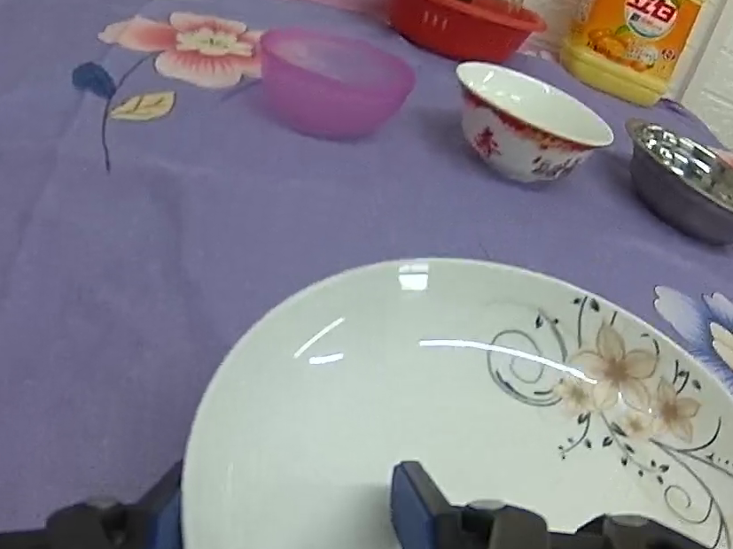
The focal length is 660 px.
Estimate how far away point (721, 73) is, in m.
0.821
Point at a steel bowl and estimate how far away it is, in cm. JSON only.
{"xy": [682, 180], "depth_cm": 40.2}
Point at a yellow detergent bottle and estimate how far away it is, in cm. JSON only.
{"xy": [637, 11], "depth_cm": 64.6}
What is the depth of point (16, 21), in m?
0.438
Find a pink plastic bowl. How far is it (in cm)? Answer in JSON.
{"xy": [327, 83], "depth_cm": 35.4}
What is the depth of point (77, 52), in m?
0.408
